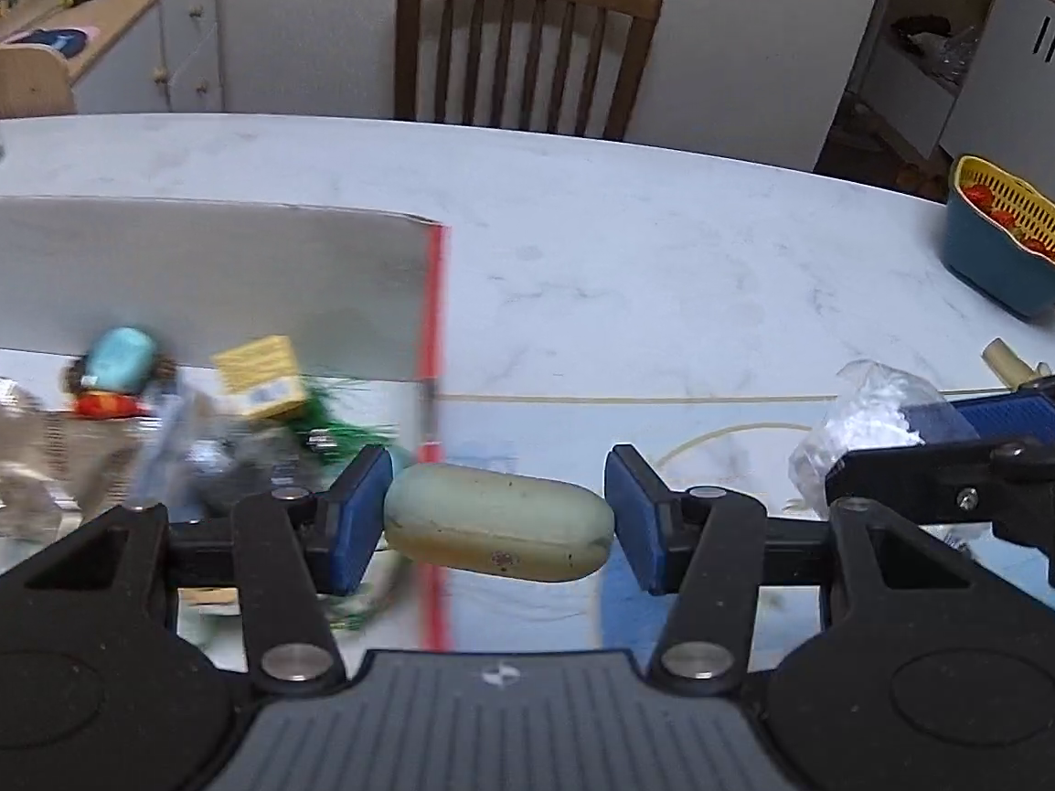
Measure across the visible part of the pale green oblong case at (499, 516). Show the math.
Real size ≈ 2.3 cm
Opposite edges: (490, 576), (507, 473)
Apparent size = √((507 - 490)² + (576 - 473)²) = 104 px
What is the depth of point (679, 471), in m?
0.351
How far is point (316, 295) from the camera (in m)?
0.330
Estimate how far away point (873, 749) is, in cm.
4.1
